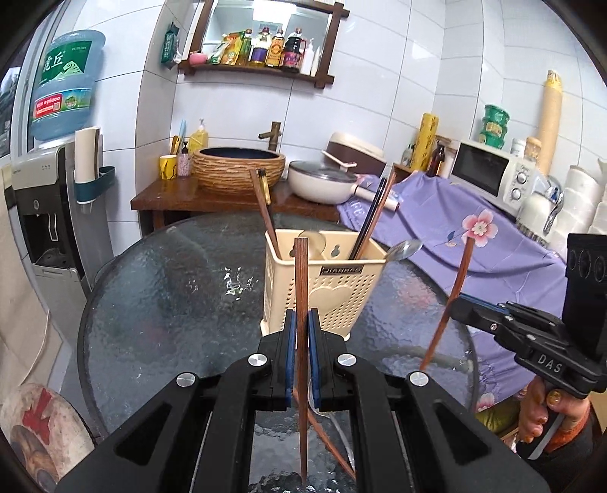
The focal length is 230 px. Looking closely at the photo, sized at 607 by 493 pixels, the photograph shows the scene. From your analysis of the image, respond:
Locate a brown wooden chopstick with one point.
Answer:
(302, 273)

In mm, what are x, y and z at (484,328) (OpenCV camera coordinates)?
(130, 52, 123)

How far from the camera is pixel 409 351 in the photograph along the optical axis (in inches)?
13.62

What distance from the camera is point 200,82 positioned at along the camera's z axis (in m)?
0.835

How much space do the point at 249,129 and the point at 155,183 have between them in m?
0.530

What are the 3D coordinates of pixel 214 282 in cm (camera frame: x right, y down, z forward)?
(-16.5, 5.1, 41.0)

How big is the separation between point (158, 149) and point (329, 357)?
1.124 metres

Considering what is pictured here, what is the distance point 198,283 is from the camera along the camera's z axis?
15.63 inches

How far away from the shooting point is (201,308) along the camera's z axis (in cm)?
35.0

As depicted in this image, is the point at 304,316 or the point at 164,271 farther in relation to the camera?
the point at 164,271

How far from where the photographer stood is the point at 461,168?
0.892 m

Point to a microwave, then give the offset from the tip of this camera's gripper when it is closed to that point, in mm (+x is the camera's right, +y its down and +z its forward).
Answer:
(489,175), offset (826, -388, 602)

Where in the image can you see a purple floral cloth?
[474, 235]

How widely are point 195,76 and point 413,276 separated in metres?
1.279

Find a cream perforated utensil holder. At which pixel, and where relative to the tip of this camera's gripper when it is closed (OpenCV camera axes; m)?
[326,288], offset (0.027, 0.004, 0.132)

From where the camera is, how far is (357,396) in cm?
6.0

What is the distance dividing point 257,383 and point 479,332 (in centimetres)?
79.1

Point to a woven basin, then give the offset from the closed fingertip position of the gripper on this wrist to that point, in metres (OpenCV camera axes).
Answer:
[239, 171], offset (-0.217, -0.322, 0.611)

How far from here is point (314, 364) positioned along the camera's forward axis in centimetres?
7.8

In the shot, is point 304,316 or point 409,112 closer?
point 304,316

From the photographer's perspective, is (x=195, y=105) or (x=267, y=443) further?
(x=195, y=105)

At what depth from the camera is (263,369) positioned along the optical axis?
0.242ft

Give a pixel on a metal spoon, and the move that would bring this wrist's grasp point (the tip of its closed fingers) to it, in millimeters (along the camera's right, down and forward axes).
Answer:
[404,248], offset (117, -42, 119)
